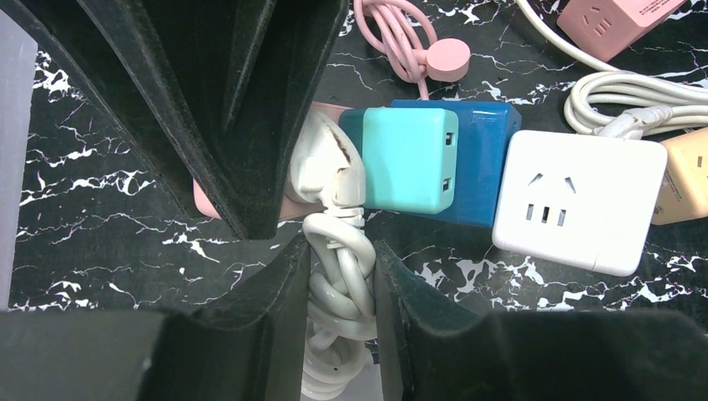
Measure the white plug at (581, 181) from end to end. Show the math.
True size ≈ 5.5 cm
Opposite edges: (565, 263), (591, 136)
Size in the image = sqrt((591 - 565)^2 + (263 - 136)^2) = 130 px
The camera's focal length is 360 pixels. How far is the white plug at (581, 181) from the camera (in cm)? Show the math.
Depth = focal length * true size / size in the image = 360 * 5.5 / 130 = 15.2 cm
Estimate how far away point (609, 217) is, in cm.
14.5
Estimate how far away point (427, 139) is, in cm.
13.2
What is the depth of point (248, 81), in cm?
9.3
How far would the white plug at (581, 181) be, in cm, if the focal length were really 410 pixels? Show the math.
Depth = focal length * true size / size in the image = 410 * 5.5 / 130 = 17.3 cm
